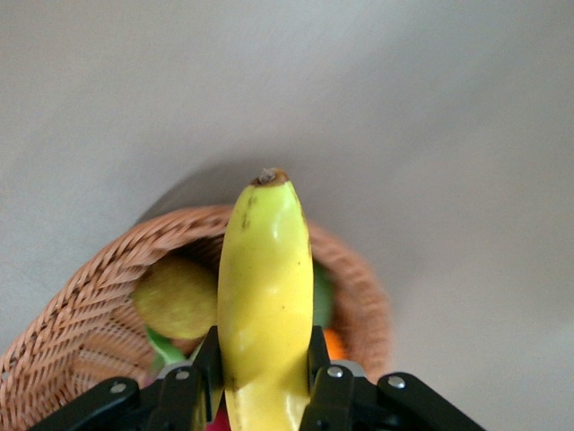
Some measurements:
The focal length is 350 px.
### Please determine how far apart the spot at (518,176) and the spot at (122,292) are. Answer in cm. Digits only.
34.4

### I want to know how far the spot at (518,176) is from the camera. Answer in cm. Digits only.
29.7

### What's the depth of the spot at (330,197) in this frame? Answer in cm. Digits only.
28.8

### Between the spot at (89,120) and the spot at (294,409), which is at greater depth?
spot at (89,120)

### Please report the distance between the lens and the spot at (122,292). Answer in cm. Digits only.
27.2

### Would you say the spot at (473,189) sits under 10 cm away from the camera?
No

